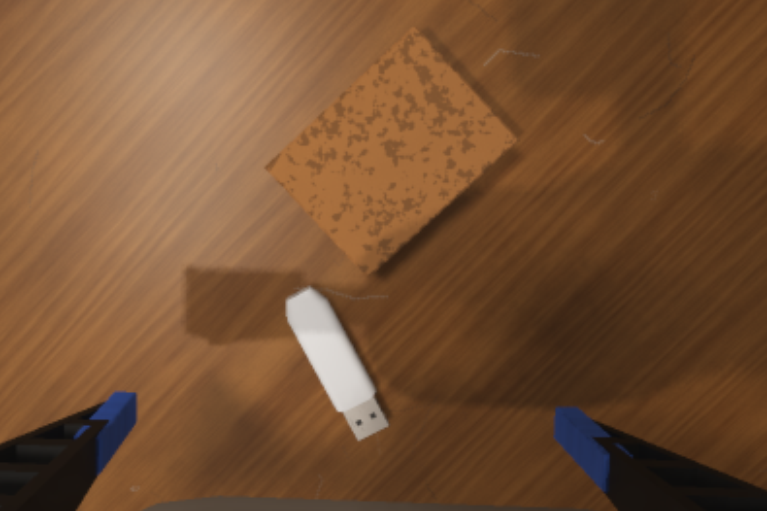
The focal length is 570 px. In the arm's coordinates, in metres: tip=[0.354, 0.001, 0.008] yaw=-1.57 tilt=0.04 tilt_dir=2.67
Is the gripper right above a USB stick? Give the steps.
USB stick: pixel (334, 362)
Spot straight below the gripper: (340, 357)
Offset right in the picture ≈ -0.002 m
Offset up in the picture ≈ -0.002 m
Picture right, in the arm's axes = (cos(yaw), sin(yaw)) = (cos(-1.57), sin(-1.57)) = (0.001, -1.000)
Picture up, in the arm's axes = (-sin(yaw), cos(yaw)) = (1.000, 0.001)
Move = offset right * picture right + offset up * picture up = -0.002 * (0.001, -1.000) + (-0.002) * (1.000, 0.001) = (-0.002, 0.002) m
Goal = tip + move = (0.354, 0.001) + (-0.002, 0.002) = (0.352, 0.003) m
Distance to move = sqrt((-0.002)^2 + 0.002^2) = 0.003 m
Lined up (within 0.02 m)? 0.003 < 0.02, so yes
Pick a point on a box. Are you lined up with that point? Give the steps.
Box: pixel (391, 152)
Spot straight below the gripper: (340, 357)
Offset right in the picture ≈ 0.012 m
Offset up in the picture ≈ 0.068 m
Picture right, in the arm's axes = (cos(yaw), sin(yaw)) = (cos(-1.57), sin(-1.57)) = (0.001, -1.000)
Picture up, in the arm's axes = (-sin(yaw), cos(yaw)) = (1.000, 0.001)
Move = offset right * picture right + offset up * picture up = 0.012 * (0.001, -1.000) + 0.068 * (1.000, 0.001) = (0.068, -0.012) m
Goal = tip + move = (0.354, 0.001) + (0.068, -0.012) = (0.422, -0.011) m
Distance to move = sqrt(0.068^2 + (-0.012)^2) = 0.069 m
Lined up (within 0.02 m)? 0.069 >= 0.02, so no
